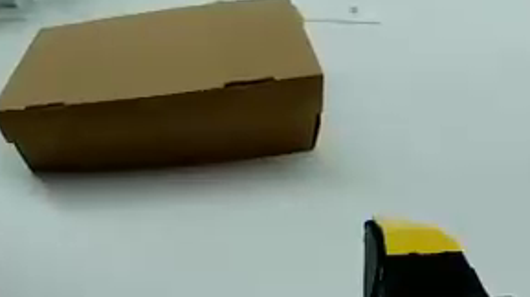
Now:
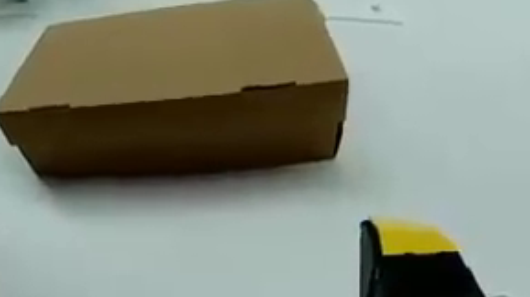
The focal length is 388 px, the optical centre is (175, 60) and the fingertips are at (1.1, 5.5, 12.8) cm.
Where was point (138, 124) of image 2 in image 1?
[129, 119]
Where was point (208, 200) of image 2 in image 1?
[196, 191]
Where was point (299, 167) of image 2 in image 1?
[281, 159]
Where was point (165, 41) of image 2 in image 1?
[153, 42]
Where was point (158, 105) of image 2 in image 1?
[146, 101]
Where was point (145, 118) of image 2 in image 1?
[135, 114]
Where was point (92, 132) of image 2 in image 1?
[86, 129]
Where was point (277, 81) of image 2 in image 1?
[257, 77]
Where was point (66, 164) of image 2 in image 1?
[61, 159]
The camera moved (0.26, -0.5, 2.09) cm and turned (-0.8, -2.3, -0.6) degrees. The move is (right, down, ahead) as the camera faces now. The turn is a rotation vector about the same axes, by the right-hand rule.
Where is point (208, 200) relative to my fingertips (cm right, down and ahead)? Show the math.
In image 1: (196, 191)
Lens distortion: too large to triangulate
Depth ≈ 30.7 cm
Right of the camera ≈ 2.7 cm
Down from the camera ≈ 11.6 cm
Offset = (right, down, depth) − fingertips = (2.7, 11.6, 30.7) − (1.1, 5.5, 12.8) = (1.6, 6.1, 17.9) cm
Between the fingers? no
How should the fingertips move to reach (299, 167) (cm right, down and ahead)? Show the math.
In image 1: (281, 159)
Lens distortion: too large to triangulate
Depth ≈ 31.4 cm
Right of the camera ≈ 10.7 cm
Down from the camera ≈ 9.2 cm
Offset = (right, down, depth) − fingertips = (10.7, 9.2, 31.4) − (1.1, 5.5, 12.8) = (9.6, 3.7, 18.6) cm
Between the fingers? no
